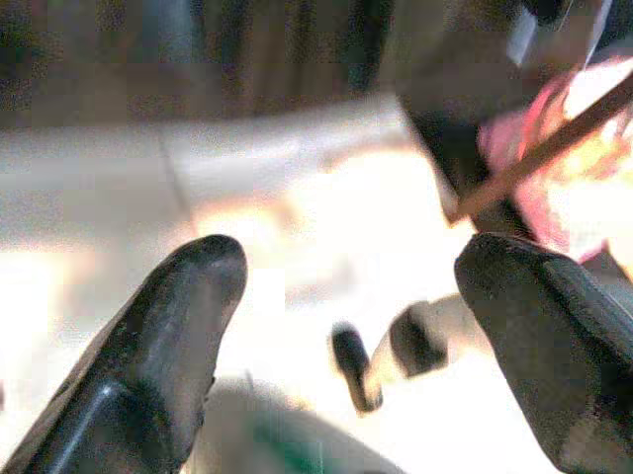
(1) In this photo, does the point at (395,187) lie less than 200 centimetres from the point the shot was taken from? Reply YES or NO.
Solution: YES
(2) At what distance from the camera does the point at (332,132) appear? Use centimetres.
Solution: ~85.9 centimetres
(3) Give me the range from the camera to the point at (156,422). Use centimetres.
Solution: ~6.1 centimetres
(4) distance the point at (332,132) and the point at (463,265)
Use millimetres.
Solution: ~792 millimetres
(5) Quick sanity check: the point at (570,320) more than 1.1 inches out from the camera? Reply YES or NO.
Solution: YES
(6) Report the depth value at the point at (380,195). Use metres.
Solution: ~0.827 metres
